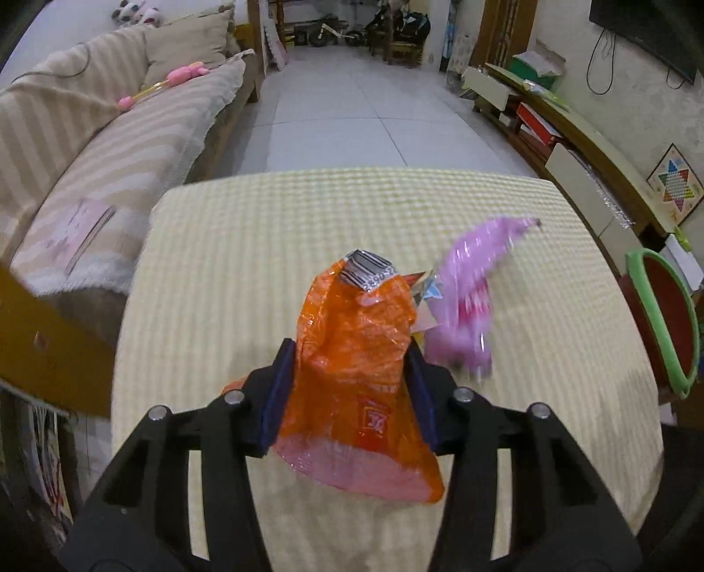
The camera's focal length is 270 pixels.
Guess how far the checked tablecloth seen at column 264, row 246 is from the lens. Roughly is fine. Say it as you would aloud. two hundred twelve millimetres
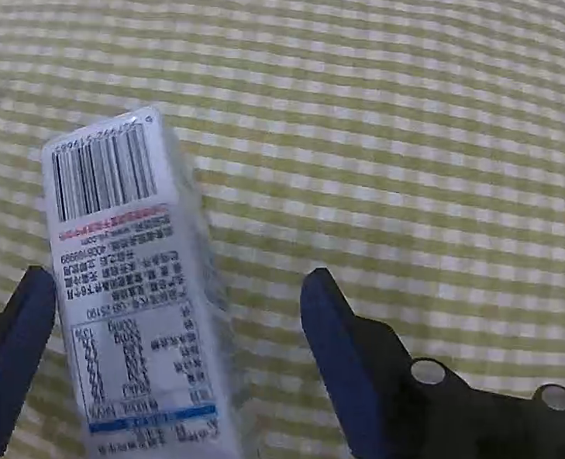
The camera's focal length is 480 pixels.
Guess how far the small carton seen at column 147, row 319 is from the lens. Roughly is fine. Say it as you would aloud. one hundred five millimetres
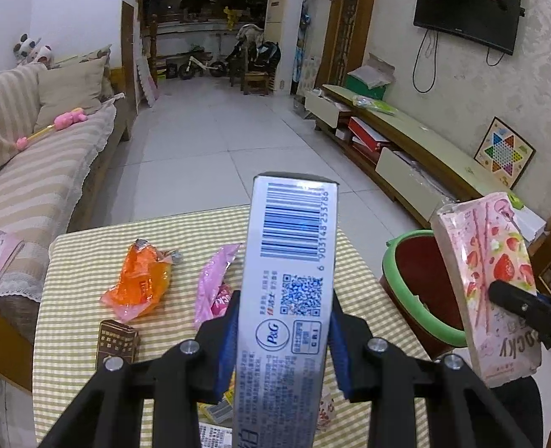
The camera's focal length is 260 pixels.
Guess how far the checked tabletop seen at column 72, row 271 is from the lens. Roughly is fine. Say it as you would aloud. three hundred fifteen millimetres
